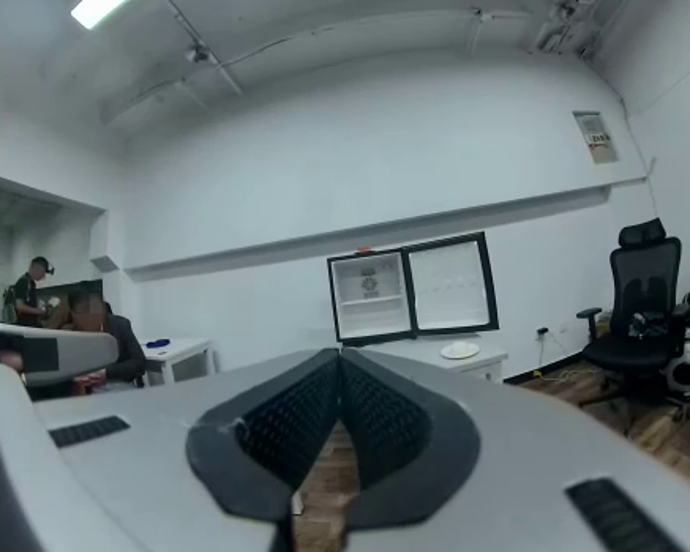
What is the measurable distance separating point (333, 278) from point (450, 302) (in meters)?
0.597

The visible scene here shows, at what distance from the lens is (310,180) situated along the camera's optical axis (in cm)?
170.5

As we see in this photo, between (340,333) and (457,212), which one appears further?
(457,212)

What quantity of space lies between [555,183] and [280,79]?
2.596 meters

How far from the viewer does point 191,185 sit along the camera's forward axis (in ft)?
6.122

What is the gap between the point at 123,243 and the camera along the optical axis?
2.009 metres

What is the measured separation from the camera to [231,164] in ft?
5.922

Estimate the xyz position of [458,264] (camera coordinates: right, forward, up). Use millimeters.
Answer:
(526, 1050, 44)

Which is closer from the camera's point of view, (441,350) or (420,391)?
(420,391)

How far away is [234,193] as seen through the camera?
1.800 m

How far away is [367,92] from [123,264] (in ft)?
9.739

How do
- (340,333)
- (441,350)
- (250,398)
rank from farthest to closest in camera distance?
(340,333) → (441,350) → (250,398)

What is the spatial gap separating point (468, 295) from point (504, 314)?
0.884 metres

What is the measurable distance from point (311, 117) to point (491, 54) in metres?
1.878

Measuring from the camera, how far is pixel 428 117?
156.2 cm

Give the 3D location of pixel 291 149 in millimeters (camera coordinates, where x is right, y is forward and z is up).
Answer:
(-440, 1724, 1019)

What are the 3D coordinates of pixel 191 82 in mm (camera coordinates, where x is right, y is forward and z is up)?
(-1458, 1540, 1746)

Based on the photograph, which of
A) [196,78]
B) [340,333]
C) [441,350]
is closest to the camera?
[441,350]

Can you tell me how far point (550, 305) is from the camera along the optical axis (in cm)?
156.6

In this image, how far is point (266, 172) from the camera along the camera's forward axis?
69.18 inches

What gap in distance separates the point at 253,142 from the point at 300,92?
2.082 ft

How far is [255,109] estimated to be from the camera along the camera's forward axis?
5.820ft

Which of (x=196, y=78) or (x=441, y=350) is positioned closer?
(x=441, y=350)
